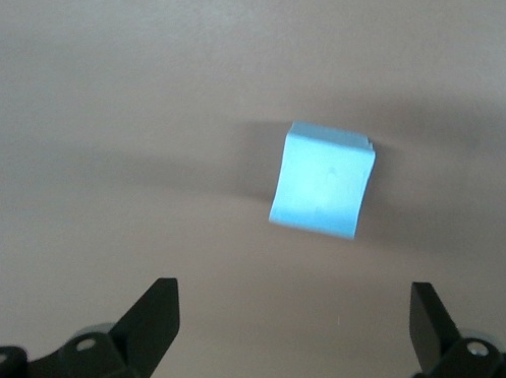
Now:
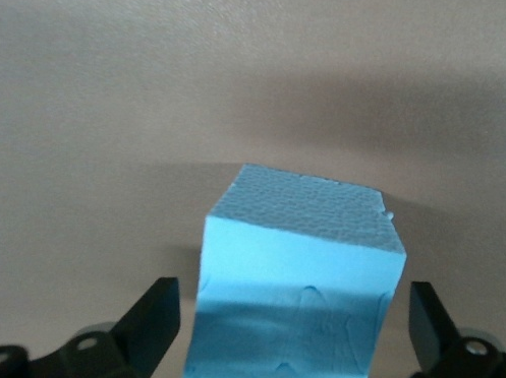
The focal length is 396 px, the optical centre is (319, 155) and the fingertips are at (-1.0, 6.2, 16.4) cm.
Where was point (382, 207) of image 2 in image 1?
[366, 140]
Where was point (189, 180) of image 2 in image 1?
[269, 131]
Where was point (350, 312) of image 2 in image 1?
[349, 182]
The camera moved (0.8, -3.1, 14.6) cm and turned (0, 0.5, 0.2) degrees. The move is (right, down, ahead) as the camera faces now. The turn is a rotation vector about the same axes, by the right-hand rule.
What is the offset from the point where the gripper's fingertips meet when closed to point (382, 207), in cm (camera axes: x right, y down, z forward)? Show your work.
Match in image 1: (366, 140)
Lens distortion: small
Corrected for the turn = (366, 140) rotated by (0, -0.5, -0.2) degrees = (362, 140)
Shift in y = 140 - 207 = -67 px
Pixels from centre = 140 - 155 = -15 px
Depth = (focal length × move down - pixels from centre × move ahead) / shift = (396 × (-3.1) - (-15) × 14.6) / (-67) = (-1227.6 - (-219)) / (-67) = -1008.6 / (-67) = 15.1 cm
Right of the camera = (x - centre x) × depth / focal length = (382 - 319) × 15.1 / 396 = 2.4 cm
Down from the camera = (y - centre y) × depth / focal length = (207 - 155) × 15.1 / 396 = 2.0 cm
From the fingertips = (right, down, depth) - fingertips = (2.4, 2.0, 15.1) - (-1.0, 6.2, 16.4) = (3.4, -4.2, -1.3) cm
Would closing now pinch that exact spot? no
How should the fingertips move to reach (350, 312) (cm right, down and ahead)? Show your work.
Match in image 1: (349, 182)
Lens distortion: small
Corrected for the turn = (349, 182) rotated by (0, -0.5, -0.2) degrees = (346, 182)
Shift in y = 182 - 312 = -130 px
Pixels from centre = 182 - 155 = 27 px
Depth = (focal length × move down - pixels from centre × move ahead) / shift = (396 × (-3.1) - 27 × 14.6) / (-130) = (-1227.6 - 394.2) / (-130) = -1621.8 / (-130) = 12.5 cm
Right of the camera = (x - centre x) × depth / focal length = (350 - 319) × 12.5 / 396 = 1.0 cm
Down from the camera = (y - centre y) × depth / focal length = (312 - 155) × 12.5 / 396 = 5.0 cm
From the fingertips = (right, down, depth) - fingertips = (1.0, 5.0, 12.5) - (-1.0, 6.2, 16.4) = (2.0, -1.2, -3.9) cm
Would closing now pinch that exact spot? maybe
